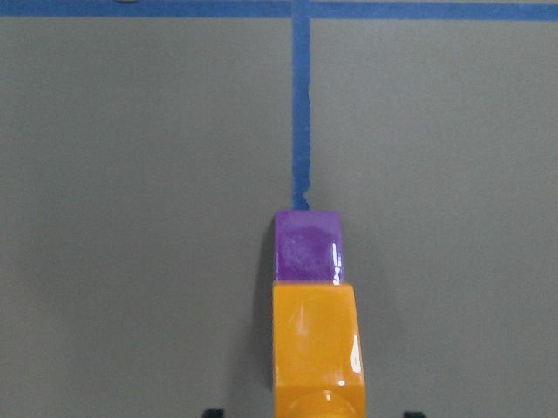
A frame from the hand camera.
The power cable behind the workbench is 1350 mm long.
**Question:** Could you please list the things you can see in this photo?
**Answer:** I can see an orange block, a purple block, blue lines on a grey surface, and two dark tips at the bottom edge.

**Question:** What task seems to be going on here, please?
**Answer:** The gripper seems to be lining up to pick up or place a coloured block.

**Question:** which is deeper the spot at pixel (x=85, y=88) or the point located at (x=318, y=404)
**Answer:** spot at pixel (x=85, y=88)

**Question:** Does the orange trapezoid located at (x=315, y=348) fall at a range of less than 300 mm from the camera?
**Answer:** Yes.

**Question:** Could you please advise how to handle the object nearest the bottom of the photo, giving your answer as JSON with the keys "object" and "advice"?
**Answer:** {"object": "orange block", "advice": "Grip it gently by its left and right sides, and lift it straight up so it doesn't knock the purple block."}

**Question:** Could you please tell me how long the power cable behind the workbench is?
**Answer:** The power cable behind the workbench is 1350 mm long.

